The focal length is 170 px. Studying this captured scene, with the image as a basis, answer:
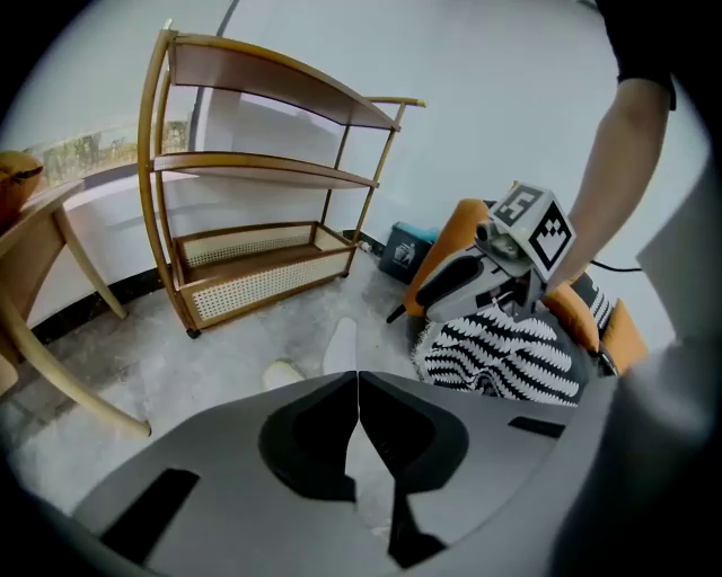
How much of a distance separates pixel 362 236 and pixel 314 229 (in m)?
0.451

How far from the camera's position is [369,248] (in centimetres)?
119.6

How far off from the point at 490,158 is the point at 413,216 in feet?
1.893

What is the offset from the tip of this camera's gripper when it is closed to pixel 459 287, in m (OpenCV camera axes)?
(0.101, -0.053, 0.057)

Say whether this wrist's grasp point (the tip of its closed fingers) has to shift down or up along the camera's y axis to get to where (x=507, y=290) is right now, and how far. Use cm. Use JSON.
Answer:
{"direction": "up", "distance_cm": 5.1}

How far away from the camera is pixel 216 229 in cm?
50.5

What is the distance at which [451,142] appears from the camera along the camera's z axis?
0.739 meters

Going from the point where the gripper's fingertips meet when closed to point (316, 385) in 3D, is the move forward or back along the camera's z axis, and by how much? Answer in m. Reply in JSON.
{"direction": "back", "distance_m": 0.025}

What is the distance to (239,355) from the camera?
0.401m

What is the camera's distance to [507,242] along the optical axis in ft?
0.460

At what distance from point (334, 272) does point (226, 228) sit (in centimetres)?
47.1

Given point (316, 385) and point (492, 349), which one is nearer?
point (316, 385)

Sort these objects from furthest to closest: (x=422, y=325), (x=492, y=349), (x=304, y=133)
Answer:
(x=422, y=325) > (x=304, y=133) > (x=492, y=349)

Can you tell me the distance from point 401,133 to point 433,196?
19.03 inches

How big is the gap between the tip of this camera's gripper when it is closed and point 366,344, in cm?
49.3

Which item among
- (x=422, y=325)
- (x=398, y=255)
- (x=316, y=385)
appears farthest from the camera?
(x=398, y=255)

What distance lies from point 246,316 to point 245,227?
0.353m

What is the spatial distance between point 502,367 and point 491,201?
2.838 ft

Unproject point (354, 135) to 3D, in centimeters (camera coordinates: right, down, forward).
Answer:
(-1.8, -72.8, 65.3)

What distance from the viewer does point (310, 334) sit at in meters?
0.543

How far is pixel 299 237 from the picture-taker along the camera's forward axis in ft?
2.678

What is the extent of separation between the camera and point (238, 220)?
22.03 inches

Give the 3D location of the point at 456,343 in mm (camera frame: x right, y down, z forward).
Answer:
(269, 153, 419)

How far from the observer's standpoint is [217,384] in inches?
12.52

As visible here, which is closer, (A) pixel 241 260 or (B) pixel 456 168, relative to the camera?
(A) pixel 241 260

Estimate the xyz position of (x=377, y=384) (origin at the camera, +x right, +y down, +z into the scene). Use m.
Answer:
(0.010, 0.055, 0.088)

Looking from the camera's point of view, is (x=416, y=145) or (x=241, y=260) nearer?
(x=241, y=260)
